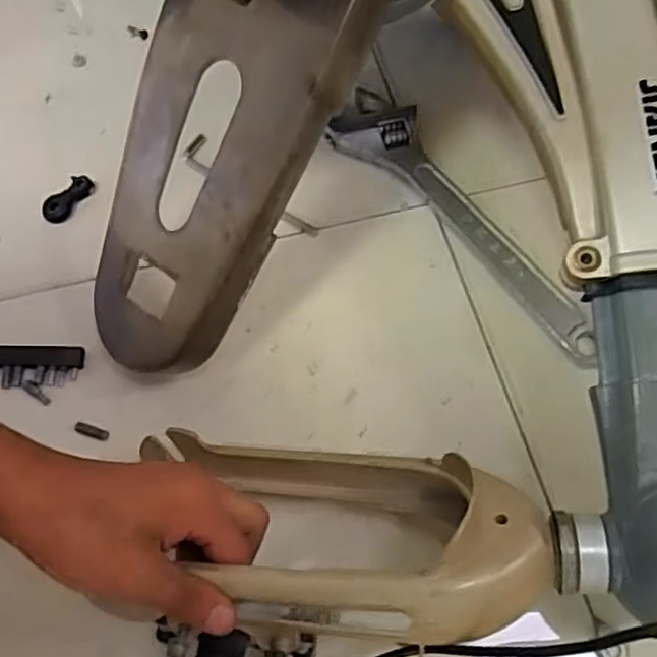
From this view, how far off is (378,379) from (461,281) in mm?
98

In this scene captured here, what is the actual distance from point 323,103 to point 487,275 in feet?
0.618

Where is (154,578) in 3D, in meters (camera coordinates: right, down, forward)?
(-0.078, 0.112, 0.307)

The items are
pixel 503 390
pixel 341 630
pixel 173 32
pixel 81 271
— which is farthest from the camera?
pixel 81 271

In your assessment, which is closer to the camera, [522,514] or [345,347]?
[522,514]

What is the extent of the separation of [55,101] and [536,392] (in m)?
0.455

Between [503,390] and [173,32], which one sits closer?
[173,32]

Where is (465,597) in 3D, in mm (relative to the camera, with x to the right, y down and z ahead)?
(63, 125, 318)

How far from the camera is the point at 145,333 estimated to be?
43.6 centimetres

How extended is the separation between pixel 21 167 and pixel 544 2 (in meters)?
0.405

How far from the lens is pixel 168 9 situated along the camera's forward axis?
1.370 feet

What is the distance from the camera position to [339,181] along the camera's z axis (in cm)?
53.7

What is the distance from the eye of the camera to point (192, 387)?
46.7 cm

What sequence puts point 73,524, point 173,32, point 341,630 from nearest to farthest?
point 73,524, point 341,630, point 173,32

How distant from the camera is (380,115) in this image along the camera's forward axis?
0.550 meters

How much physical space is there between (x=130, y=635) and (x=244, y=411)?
15.0 cm

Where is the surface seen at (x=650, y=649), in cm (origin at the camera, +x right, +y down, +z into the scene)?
(18.3, 18.2, 38.9)

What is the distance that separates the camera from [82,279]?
0.507 m

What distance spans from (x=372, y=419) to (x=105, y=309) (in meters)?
0.190

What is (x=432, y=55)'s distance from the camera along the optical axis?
0.602 m

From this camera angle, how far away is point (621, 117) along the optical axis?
376mm

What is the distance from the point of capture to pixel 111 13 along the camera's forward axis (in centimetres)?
60.7

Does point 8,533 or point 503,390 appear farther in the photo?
point 503,390
